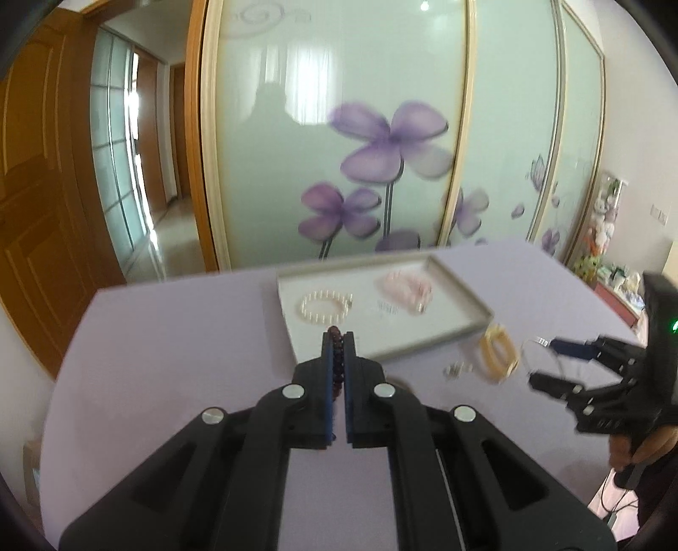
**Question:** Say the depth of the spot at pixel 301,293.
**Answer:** I'd estimate 40 cm.

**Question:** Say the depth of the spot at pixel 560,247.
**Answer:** I'd estimate 146 cm.

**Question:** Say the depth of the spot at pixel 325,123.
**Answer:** I'd estimate 64 cm.

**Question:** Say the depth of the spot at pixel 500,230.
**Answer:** I'd estimate 116 cm.

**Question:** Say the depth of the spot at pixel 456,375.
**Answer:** I'd estimate 29 cm.

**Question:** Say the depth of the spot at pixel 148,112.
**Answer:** I'd estimate 205 cm.

